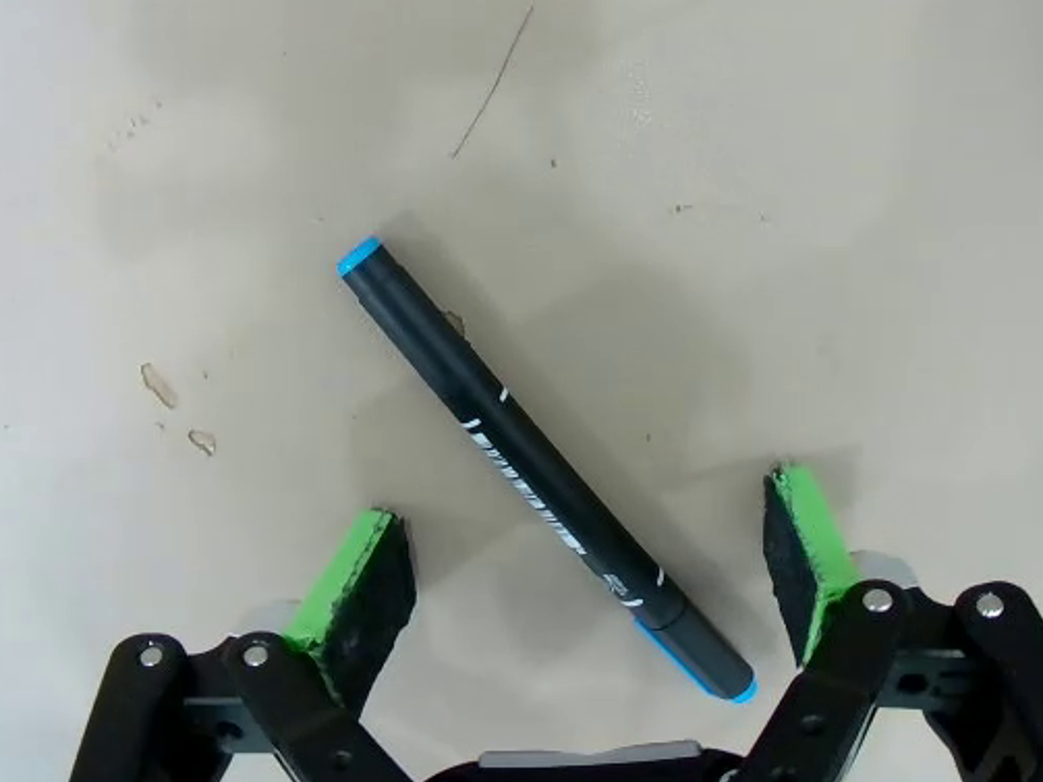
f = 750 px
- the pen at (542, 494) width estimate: 1.0cm.
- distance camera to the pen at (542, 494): 13.4cm.
